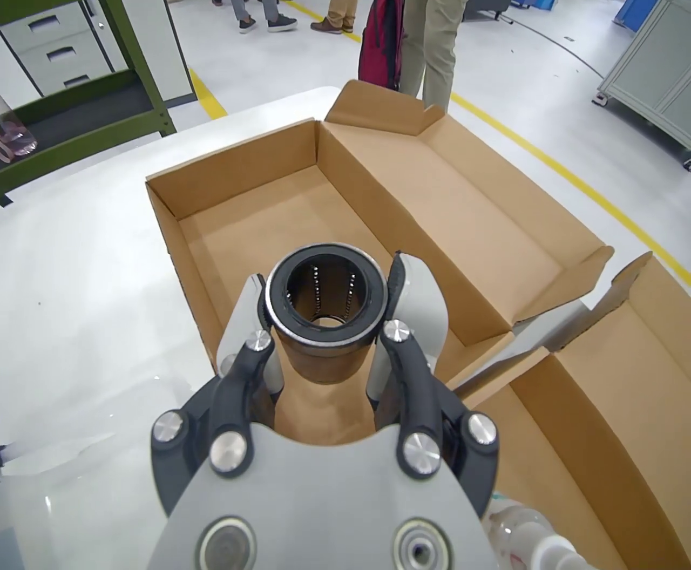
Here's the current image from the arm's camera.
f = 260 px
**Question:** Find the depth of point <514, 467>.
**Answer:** 207 mm

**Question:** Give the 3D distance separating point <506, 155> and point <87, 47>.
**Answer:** 2244 mm

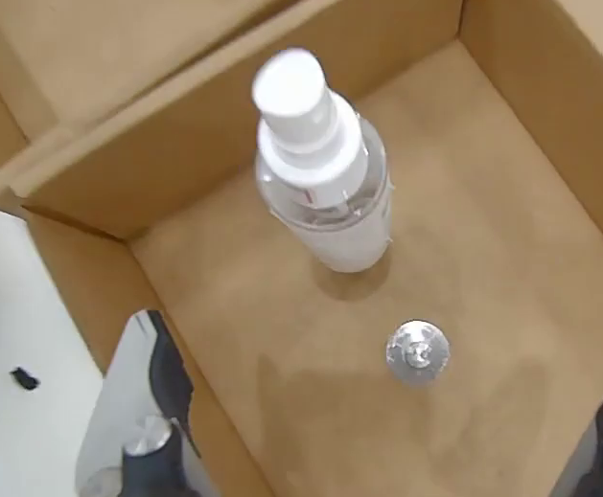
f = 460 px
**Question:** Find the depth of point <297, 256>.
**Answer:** 233 mm

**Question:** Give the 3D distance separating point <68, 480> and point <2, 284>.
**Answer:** 105 mm

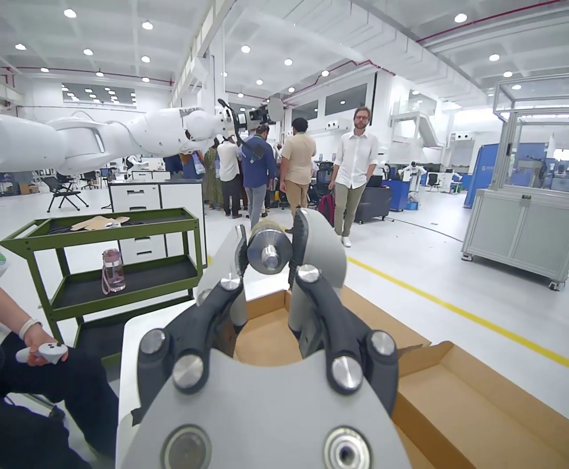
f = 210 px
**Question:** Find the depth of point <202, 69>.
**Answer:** 4753 mm

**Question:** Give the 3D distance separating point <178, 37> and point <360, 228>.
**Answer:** 5697 mm

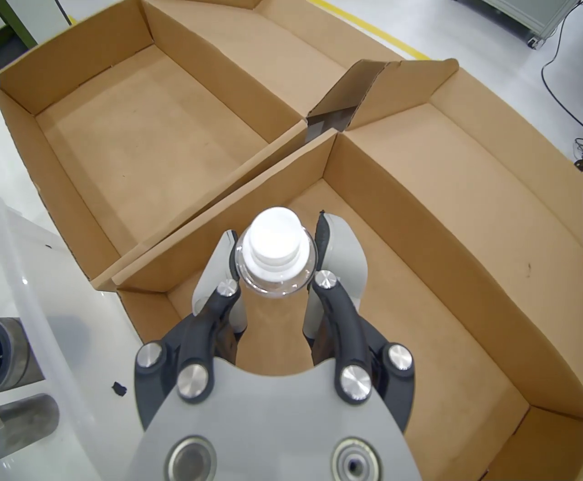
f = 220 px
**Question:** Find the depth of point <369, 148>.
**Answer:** 183 mm

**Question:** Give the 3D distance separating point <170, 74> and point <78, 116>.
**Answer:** 134 mm

